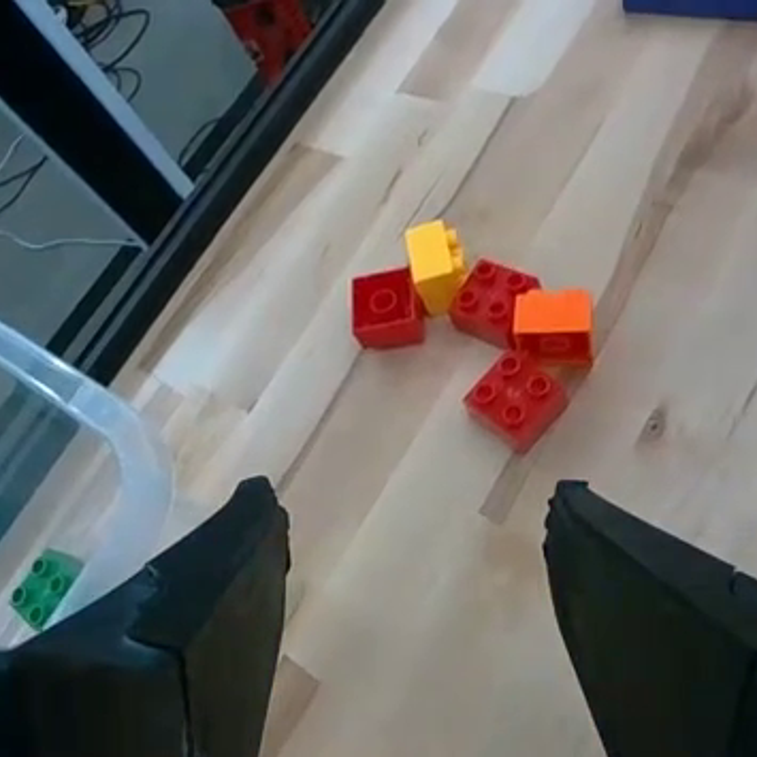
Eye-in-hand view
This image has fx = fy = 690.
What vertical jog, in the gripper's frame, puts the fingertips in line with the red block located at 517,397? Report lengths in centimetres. In gripper coordinates, the vertical correction needed to align with the red block located at 517,397 is 4.8 centimeters down.
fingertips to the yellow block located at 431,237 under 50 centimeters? yep
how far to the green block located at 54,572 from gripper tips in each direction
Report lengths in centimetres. Reaching the green block located at 54,572 means the fingers travel 15.9 centimeters to the left, 14.4 centimeters down and 18.9 centimeters forward.
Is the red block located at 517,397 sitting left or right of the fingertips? To center on the red block located at 517,397, the arm must translate right.
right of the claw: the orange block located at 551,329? yep
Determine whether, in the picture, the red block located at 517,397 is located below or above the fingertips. In the picture, the red block located at 517,397 is above the fingertips.
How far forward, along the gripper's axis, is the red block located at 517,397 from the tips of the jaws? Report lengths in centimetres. The forward offset of the red block located at 517,397 from the gripper's fingertips along the gripper's pointing direction is 18.1 centimeters.
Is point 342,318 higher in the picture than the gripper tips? Yep.
